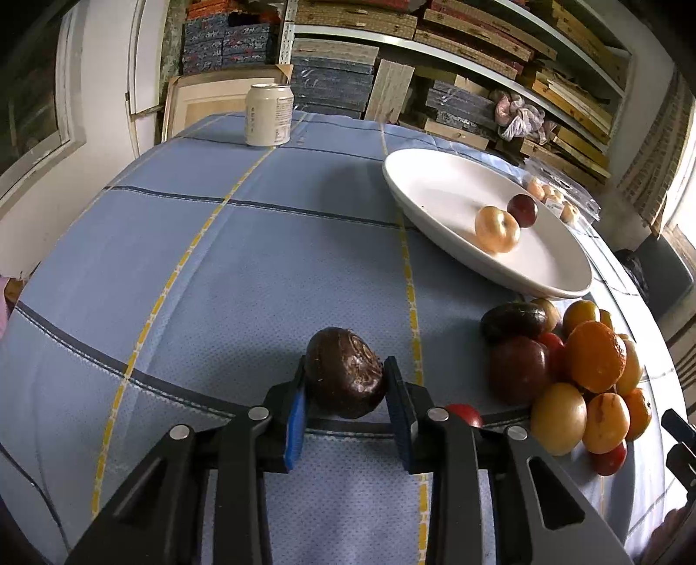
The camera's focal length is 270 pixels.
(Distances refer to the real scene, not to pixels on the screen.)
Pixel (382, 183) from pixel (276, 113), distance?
16.6cm

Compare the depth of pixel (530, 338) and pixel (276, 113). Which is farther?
pixel (276, 113)

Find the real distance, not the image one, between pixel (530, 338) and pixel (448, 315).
5.7cm

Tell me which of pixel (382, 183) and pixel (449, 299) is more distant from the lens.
pixel (382, 183)

